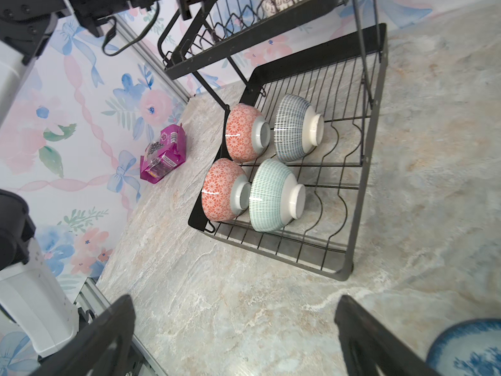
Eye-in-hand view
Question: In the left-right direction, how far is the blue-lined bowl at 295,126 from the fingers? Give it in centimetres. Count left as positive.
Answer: -9.1

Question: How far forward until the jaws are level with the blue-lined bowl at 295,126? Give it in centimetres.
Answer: 28.9

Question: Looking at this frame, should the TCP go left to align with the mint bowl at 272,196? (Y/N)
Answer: N

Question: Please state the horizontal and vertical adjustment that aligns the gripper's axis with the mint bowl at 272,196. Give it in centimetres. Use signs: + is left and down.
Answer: [-4.8, 6.2]

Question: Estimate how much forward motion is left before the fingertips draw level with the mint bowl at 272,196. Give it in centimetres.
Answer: 20.5

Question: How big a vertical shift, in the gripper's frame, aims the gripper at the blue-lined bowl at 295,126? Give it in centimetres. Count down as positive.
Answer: -1.3

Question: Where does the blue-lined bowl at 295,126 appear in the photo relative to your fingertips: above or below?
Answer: above

